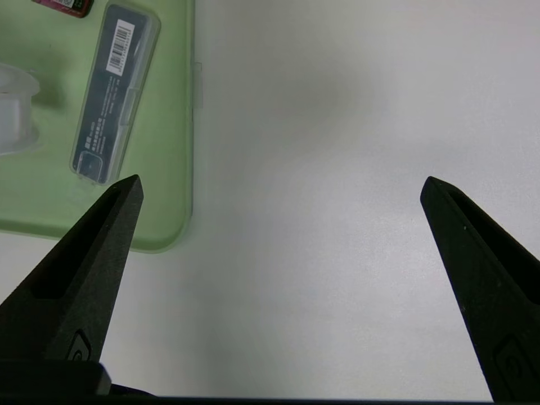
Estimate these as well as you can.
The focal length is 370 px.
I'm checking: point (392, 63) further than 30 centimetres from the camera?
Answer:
Nope
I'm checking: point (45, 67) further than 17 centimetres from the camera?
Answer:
Yep
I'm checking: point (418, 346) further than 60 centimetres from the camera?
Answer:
Nope
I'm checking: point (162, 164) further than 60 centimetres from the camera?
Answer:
Nope
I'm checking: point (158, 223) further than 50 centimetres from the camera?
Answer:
Nope
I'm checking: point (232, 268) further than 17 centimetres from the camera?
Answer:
Yep
